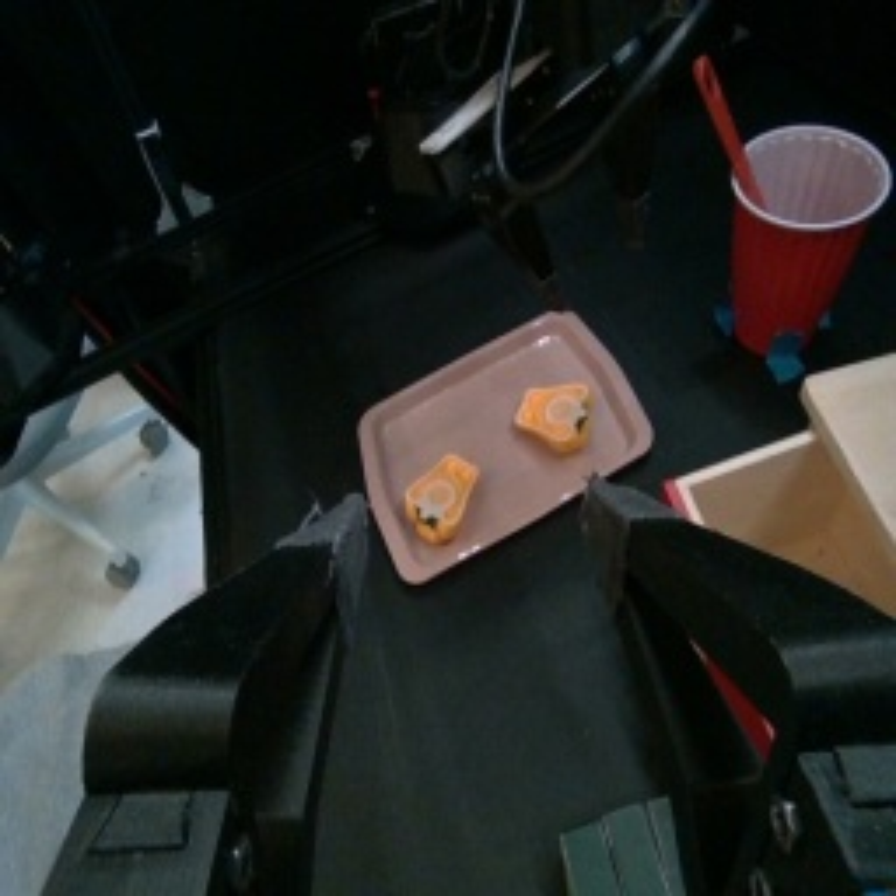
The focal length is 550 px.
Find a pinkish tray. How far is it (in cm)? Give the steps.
Position in the image: (463, 407)
Edge pixels: (450, 364), (535, 517)
Span in pixels = sqrt((535 - 450)^2 + (517 - 364)^2) = 175 px
Physical span ≈ 14.0 cm
Depth = focal length * physical span / span in pixels = 550 * 14.0 / 175 = 44.0 cm
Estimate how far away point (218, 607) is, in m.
0.089
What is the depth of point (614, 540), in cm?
12.6
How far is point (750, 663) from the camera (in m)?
0.079
